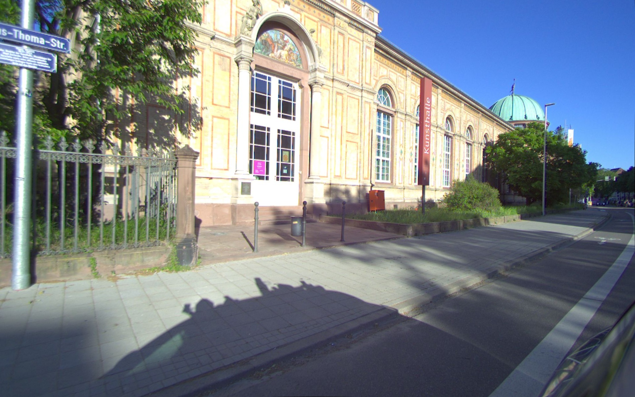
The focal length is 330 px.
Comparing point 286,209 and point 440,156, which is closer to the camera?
point 286,209

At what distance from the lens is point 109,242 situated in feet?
18.6

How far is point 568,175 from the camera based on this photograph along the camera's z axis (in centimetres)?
2916

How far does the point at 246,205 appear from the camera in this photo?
11.6 m

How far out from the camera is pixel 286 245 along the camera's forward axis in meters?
7.77

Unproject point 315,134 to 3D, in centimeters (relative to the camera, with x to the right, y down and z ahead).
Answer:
(10, -248, 1413)

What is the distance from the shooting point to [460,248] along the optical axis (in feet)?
28.4

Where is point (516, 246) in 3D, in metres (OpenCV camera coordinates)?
(5.76, 1.41, 9.31)

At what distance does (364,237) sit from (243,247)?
3.68 meters

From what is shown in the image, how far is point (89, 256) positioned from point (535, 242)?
1149cm

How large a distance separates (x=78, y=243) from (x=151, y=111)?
19.4ft

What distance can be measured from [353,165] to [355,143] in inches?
42.7

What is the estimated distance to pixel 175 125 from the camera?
34.8ft

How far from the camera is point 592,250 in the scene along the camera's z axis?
9.47 metres

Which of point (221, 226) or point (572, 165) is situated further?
point (572, 165)

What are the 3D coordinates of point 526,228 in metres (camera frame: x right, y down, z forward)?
(9.08, 1.39, 14.02)

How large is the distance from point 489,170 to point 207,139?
3273cm

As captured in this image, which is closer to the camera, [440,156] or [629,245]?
[629,245]

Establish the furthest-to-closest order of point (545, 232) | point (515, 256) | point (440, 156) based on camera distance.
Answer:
point (440, 156)
point (545, 232)
point (515, 256)

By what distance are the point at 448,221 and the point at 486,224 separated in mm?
3967

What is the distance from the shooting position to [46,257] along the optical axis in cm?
473

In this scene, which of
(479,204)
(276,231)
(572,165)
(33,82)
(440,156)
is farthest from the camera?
(572,165)

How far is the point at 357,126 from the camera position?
16563 millimetres
